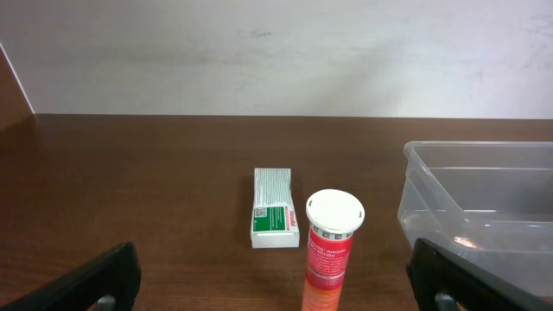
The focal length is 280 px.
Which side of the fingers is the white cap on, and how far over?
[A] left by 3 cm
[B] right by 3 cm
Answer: B
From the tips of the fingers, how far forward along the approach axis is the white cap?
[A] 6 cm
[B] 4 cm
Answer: A
